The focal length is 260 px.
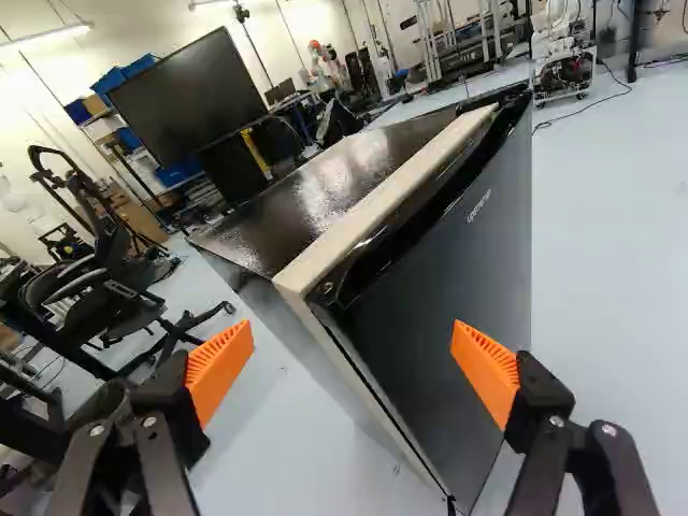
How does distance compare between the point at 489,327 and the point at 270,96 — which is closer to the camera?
the point at 489,327

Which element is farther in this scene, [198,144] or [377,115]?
[377,115]

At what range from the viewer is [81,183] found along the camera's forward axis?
1184 millimetres

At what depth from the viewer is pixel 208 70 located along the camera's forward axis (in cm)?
224.6

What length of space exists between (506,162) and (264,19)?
7408mm

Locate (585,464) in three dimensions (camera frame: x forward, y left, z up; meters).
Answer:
(0.100, -0.093, -0.079)

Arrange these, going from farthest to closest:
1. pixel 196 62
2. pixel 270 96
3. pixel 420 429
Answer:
pixel 270 96
pixel 196 62
pixel 420 429

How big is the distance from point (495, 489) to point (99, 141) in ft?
13.443

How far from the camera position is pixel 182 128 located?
253.4cm

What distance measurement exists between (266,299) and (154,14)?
19.986ft

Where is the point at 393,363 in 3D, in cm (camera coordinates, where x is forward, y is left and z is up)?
(25.4, -3.8, -9.4)

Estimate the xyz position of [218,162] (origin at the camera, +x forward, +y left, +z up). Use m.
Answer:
(3.238, 1.731, 1.346)

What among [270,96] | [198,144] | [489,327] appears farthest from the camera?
[270,96]

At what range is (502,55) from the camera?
15.569 ft

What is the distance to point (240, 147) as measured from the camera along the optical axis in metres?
3.241

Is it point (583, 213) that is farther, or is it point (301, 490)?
point (583, 213)

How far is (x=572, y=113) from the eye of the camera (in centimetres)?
221.0

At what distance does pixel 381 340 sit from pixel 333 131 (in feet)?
18.022

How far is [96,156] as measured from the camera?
10.622 ft

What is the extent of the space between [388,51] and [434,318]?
10142mm

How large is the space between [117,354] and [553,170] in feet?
10.955

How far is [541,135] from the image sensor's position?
2.102 m

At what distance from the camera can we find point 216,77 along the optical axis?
236.7 cm
